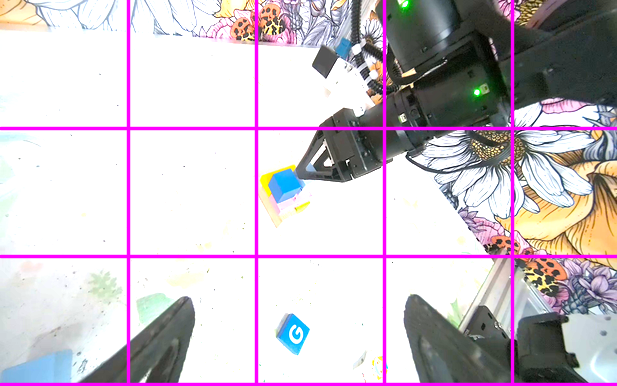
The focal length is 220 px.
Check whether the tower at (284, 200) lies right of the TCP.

no

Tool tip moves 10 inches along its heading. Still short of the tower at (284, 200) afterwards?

no

